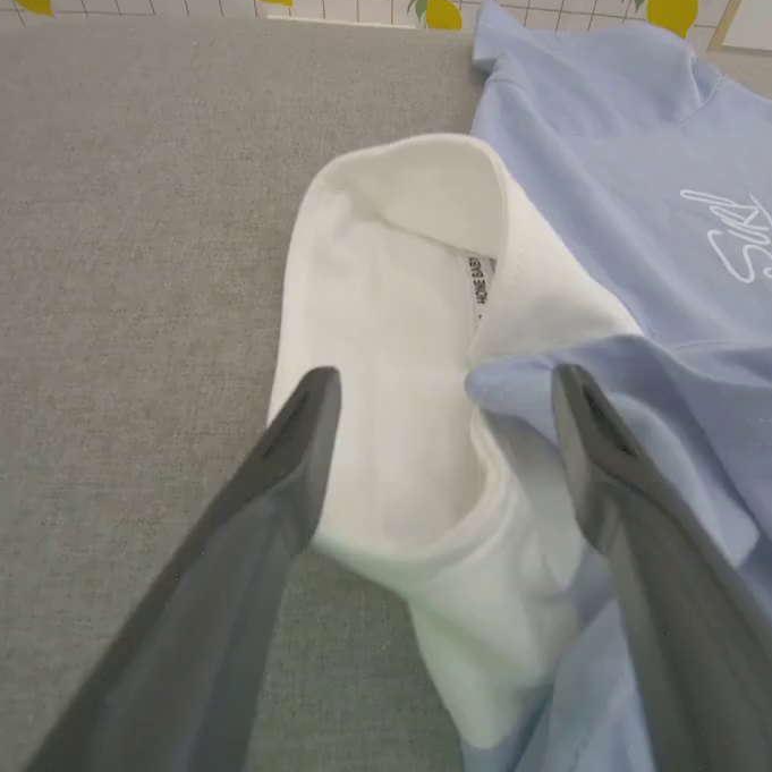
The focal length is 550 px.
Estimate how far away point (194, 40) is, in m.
0.330
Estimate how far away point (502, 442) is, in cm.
14.5
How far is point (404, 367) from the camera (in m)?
0.184
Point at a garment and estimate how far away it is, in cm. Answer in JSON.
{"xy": [439, 286], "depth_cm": 20.2}
